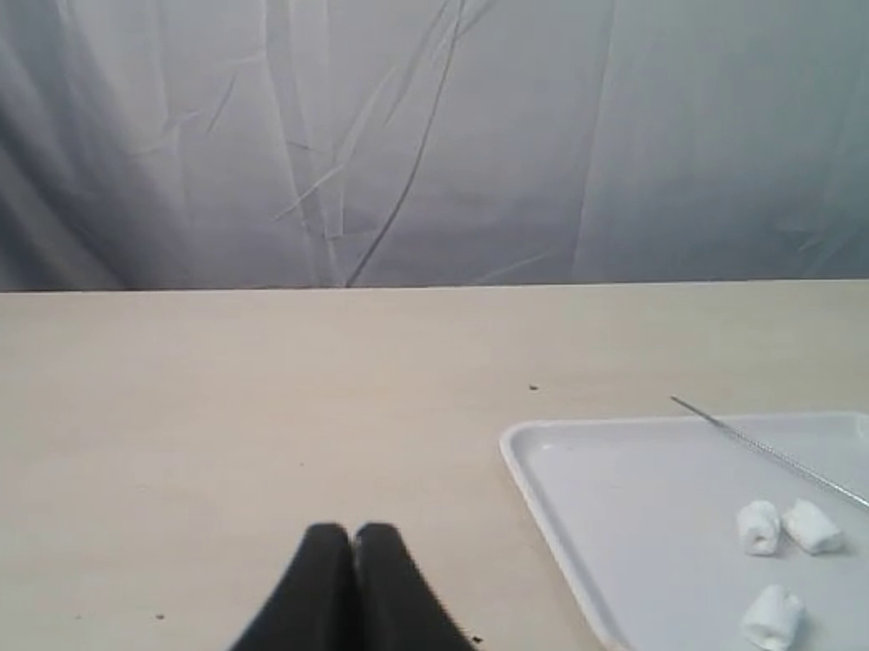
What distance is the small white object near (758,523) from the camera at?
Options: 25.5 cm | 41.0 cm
41.0 cm

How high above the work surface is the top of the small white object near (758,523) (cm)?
1.8 cm.

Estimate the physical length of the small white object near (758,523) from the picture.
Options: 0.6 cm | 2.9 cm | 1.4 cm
2.9 cm

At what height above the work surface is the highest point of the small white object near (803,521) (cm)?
1.8 cm.

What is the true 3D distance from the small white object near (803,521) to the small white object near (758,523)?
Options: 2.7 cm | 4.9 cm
2.7 cm

